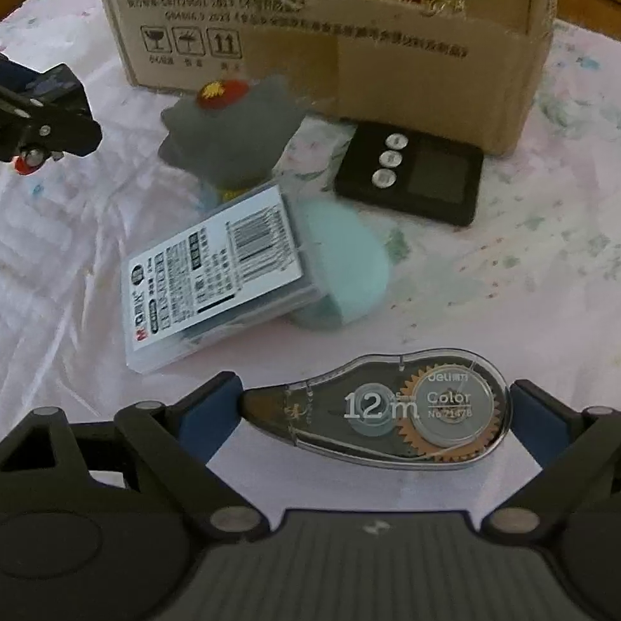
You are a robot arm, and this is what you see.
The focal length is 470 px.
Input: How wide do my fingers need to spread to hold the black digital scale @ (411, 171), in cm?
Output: 6.9 cm, roughly.
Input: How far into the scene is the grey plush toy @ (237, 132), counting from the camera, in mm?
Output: I'd say 169 mm.
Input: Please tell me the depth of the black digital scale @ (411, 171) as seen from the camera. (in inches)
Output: That's 9.0 in.
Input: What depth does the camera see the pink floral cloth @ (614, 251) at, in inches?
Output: The pink floral cloth @ (614, 251) sits about 8.6 in away.
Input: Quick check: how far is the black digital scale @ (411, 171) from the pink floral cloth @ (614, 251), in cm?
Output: Close to 11.1 cm.
